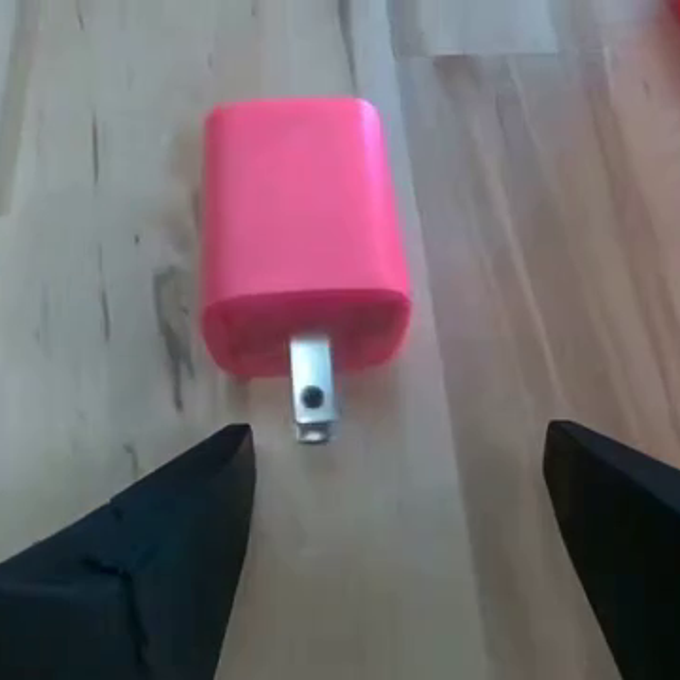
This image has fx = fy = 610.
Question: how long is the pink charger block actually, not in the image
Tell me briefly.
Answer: I make the pink charger block about 59 mm.

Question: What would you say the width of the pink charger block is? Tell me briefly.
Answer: Probably around 31 mm.

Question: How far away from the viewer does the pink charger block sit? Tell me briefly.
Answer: It's roughly 92 mm from the lens.

